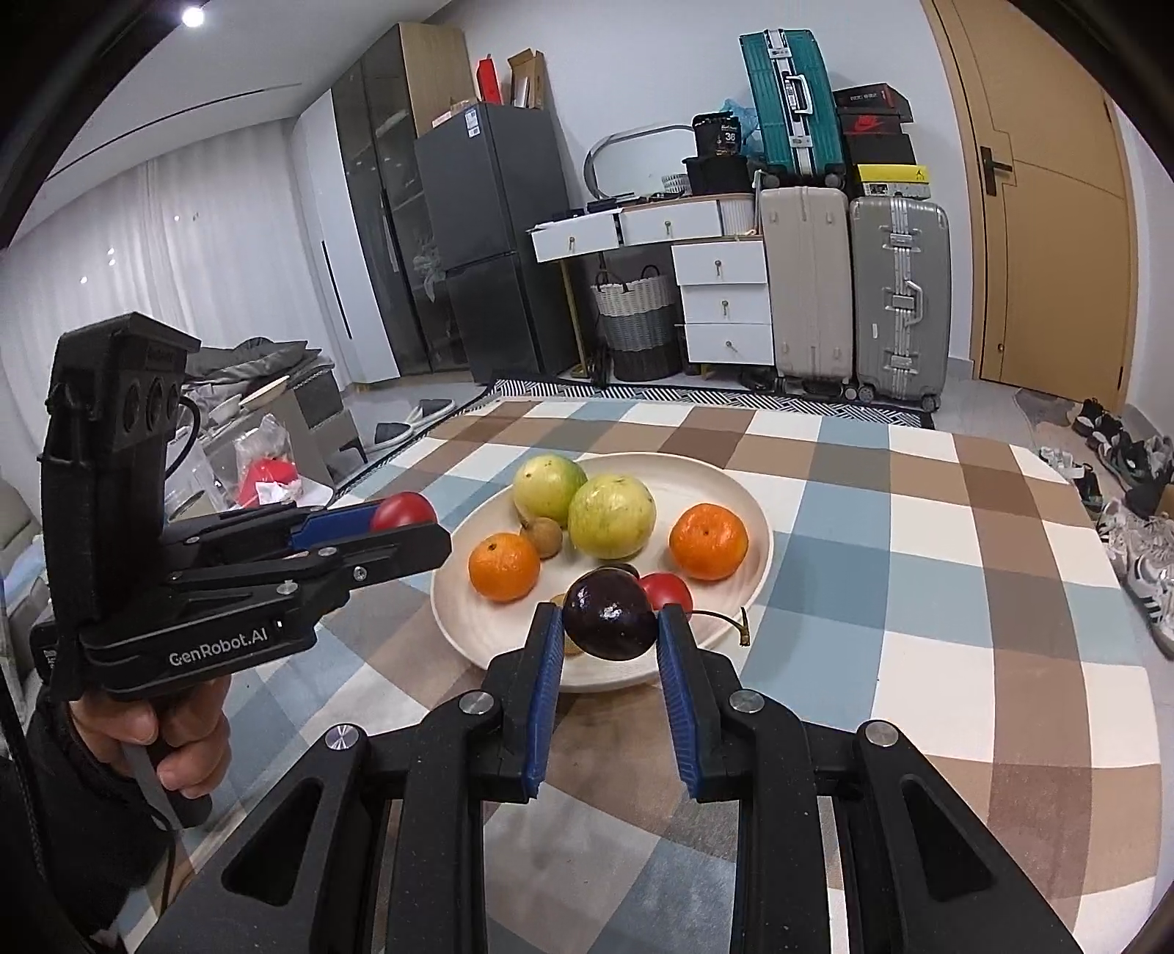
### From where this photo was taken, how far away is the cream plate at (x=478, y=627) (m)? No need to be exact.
about 0.26 m

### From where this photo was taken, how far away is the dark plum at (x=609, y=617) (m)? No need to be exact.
about 0.12 m

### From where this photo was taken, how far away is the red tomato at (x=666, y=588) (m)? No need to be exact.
about 0.23 m

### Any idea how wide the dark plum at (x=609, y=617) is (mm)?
about 25 mm

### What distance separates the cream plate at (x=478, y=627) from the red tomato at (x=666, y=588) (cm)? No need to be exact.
about 12 cm

